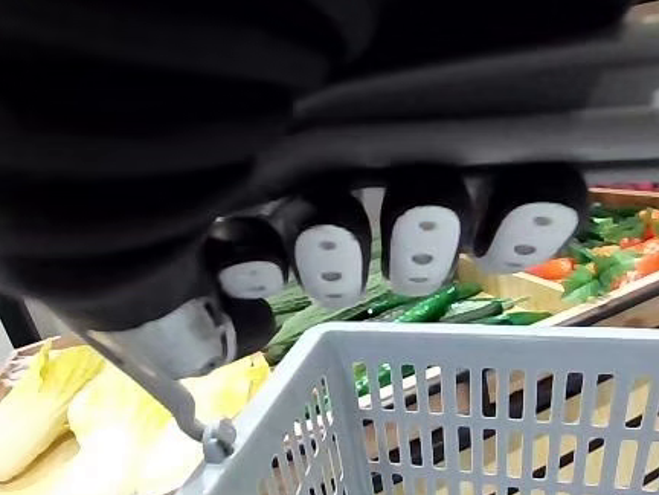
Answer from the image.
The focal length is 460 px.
Q1. Work out how far pixel (490, 442) is from the camera's viewpoint. Measure in millimetres.
A1. 317

Q2. How do pixel (350, 391) and pixel (246, 417) compare, which is closer to the camera?
A2. pixel (246, 417)

Q3. Which is farther out, pixel (417, 92) or pixel (197, 34)?
A3. pixel (417, 92)

Q4. If you measured straight from pixel (481, 358) to pixel (350, 391) with a ruler, what would you get (millimetres)?
A4. 89

Q5. How far is pixel (54, 240) from me, looking through this camera (millimetres)?
A5. 61

Q6. Does the gap between the lens and pixel (481, 358) exceed 500 millimetres? Return a boolean.
A6. False

Q7. What is the Euclidean distance between pixel (490, 442) and pixel (54, 240) (millimetres)?
A7. 330

